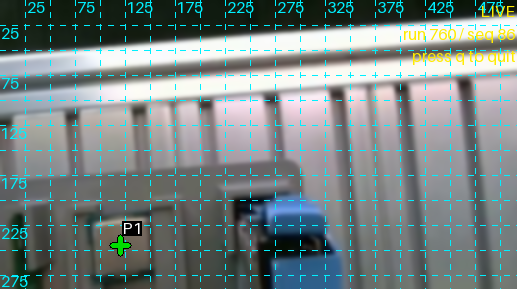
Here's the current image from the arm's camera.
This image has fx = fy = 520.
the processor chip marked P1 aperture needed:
31 mm
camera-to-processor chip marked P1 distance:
286 mm
